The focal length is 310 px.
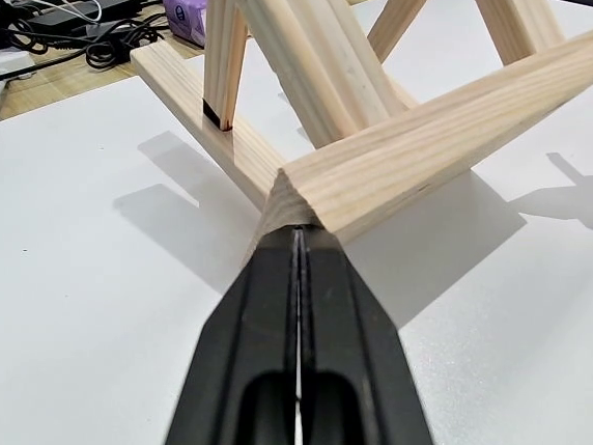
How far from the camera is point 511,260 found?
0.233m

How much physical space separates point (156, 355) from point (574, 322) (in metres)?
0.263

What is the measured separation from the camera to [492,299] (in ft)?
0.688

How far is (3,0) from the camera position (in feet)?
1.558

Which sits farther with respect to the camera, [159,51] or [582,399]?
[159,51]

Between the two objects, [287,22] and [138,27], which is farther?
[138,27]

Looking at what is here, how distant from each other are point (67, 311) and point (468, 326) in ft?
0.839

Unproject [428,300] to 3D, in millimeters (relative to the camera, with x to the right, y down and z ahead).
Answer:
(89, 52, 209)

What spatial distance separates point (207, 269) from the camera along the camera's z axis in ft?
0.742

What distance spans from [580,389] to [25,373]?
0.312m

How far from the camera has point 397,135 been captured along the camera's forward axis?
10.6 cm

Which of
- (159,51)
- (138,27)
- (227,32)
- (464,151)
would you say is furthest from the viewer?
(138,27)

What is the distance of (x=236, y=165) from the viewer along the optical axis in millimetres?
215

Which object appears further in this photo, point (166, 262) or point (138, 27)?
point (138, 27)

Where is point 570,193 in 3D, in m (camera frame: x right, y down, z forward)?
(0.251, -0.026, 0.284)

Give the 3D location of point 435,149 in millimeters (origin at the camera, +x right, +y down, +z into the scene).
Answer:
(48, -25, 108)

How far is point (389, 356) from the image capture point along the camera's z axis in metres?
0.058

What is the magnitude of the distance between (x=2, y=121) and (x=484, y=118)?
1.592 ft

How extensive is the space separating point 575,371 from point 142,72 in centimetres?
36.4

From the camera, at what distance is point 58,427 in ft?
0.526

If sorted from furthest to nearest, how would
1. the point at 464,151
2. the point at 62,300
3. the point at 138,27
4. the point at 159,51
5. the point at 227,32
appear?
1. the point at 138,27
2. the point at 159,51
3. the point at 62,300
4. the point at 227,32
5. the point at 464,151

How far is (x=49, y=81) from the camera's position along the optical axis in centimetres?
45.8

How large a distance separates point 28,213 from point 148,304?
15.2cm
